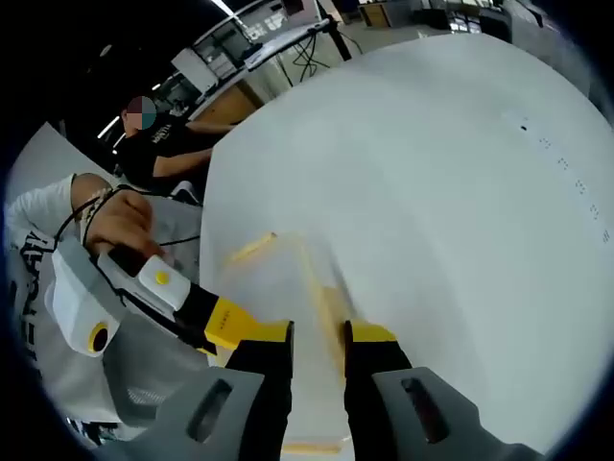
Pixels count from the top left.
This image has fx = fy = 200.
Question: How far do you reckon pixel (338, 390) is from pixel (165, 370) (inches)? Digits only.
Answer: 10.7

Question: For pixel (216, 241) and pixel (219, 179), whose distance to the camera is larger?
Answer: pixel (219, 179)

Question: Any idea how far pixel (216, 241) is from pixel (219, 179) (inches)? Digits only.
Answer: 7.1

